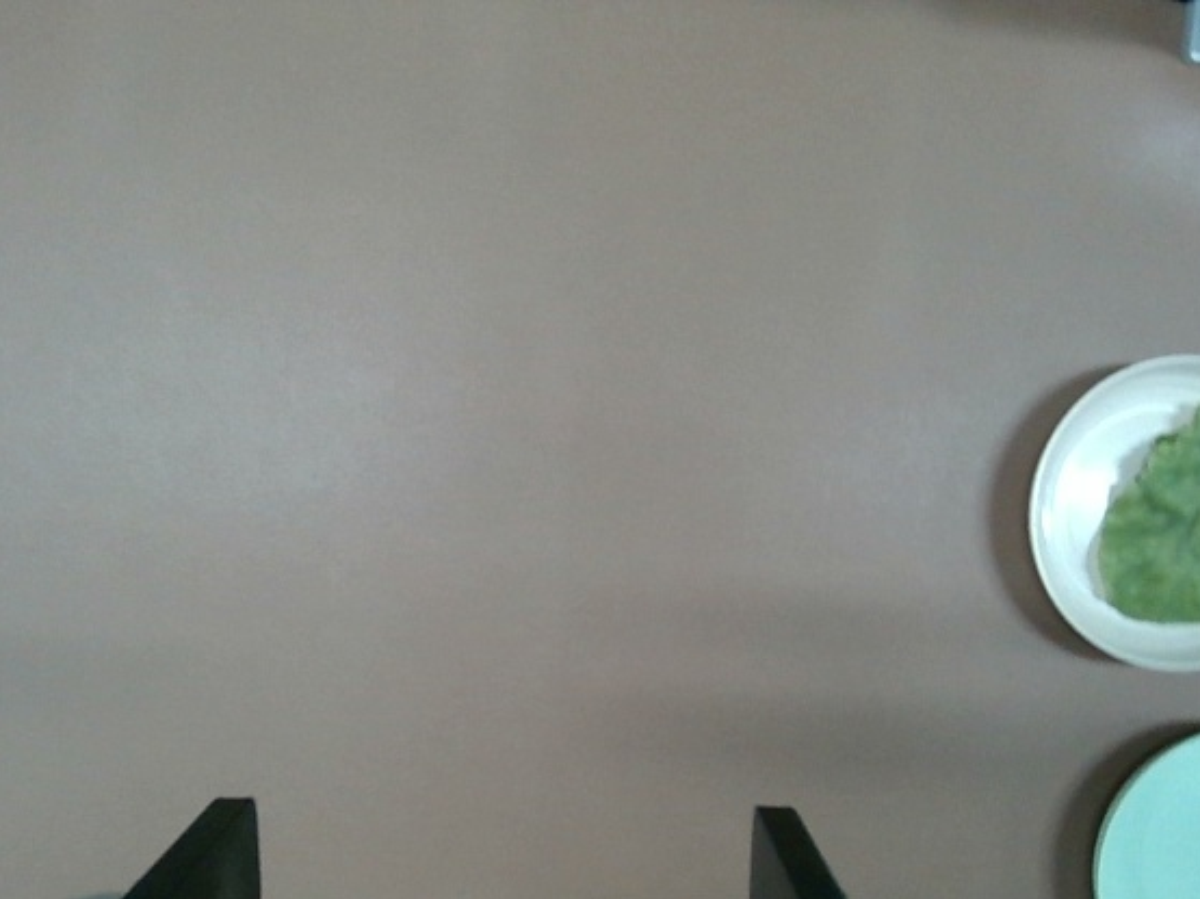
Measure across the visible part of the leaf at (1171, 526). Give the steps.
Physical span ~ 12.3 cm
Edge pixels: (1171, 434), (1171, 622)
Span in pixels = 622 - 434 = 188 px
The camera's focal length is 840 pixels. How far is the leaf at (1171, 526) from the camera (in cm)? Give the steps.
Depth = focal length * physical span / span in pixels = 840 * 12.3 / 188 = 55.0 cm
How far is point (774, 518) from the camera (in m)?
0.55
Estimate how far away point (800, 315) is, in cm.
54.3
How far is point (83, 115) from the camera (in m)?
0.53
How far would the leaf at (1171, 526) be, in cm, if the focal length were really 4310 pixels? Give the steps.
Depth = focal length * physical span / span in pixels = 4310 * 12.3 / 188 = 282.0 cm
